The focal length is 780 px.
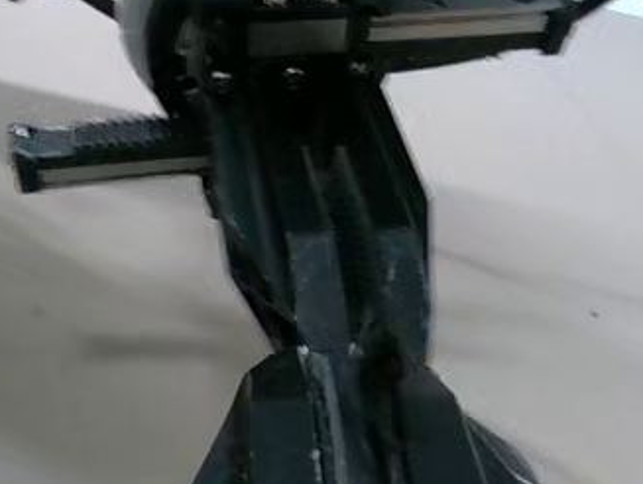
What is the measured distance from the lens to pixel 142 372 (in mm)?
217

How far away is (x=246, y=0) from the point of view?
135 millimetres

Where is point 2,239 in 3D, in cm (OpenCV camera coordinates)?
(-10.5, -0.1, 24.8)

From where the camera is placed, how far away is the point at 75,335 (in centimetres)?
22.2

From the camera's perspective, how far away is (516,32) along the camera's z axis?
0.512 feet

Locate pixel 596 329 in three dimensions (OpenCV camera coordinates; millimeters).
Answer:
(103, 33, 299)

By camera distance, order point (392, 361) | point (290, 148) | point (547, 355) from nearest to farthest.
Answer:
point (392, 361)
point (290, 148)
point (547, 355)

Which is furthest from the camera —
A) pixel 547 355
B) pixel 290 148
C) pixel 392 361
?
pixel 547 355

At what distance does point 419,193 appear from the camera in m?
0.128

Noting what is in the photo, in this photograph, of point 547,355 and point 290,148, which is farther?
point 547,355

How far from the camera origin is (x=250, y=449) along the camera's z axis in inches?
2.70

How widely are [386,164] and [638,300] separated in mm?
230

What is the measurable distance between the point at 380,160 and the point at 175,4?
0.174 ft

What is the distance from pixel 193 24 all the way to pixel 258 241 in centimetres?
5.0

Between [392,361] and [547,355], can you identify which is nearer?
[392,361]

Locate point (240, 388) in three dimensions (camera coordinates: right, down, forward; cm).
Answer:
(-0.8, 1.5, 7.7)

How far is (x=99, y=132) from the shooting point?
6.05 inches

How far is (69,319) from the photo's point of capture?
0.744ft

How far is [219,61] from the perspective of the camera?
0.139m

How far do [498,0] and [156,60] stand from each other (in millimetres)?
67

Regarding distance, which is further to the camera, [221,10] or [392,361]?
[221,10]

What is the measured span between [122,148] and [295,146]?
4.1 centimetres

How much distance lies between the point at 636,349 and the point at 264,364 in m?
0.253
